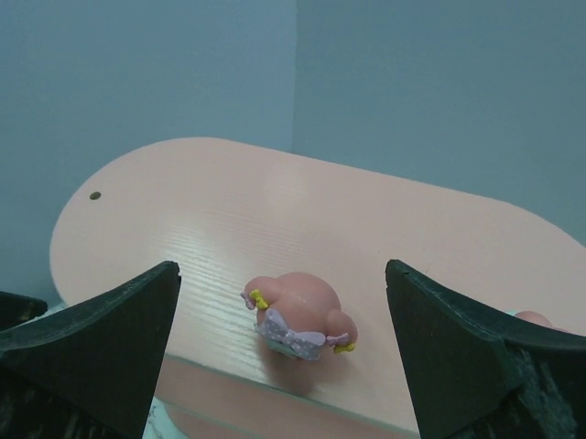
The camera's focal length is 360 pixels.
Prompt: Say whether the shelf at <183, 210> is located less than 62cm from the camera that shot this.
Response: Yes.

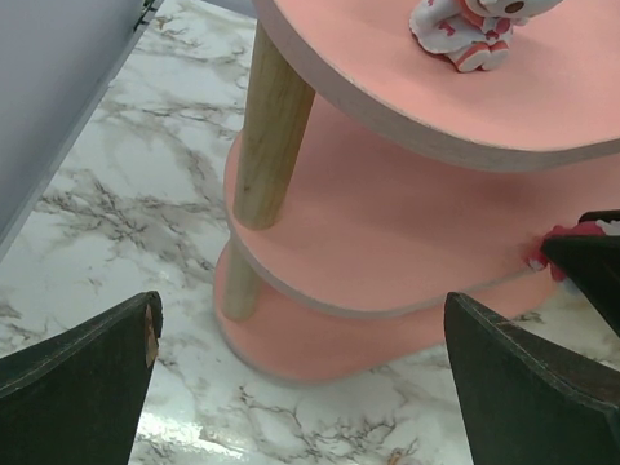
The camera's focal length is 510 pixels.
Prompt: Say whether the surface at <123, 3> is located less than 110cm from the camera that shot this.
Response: Yes.

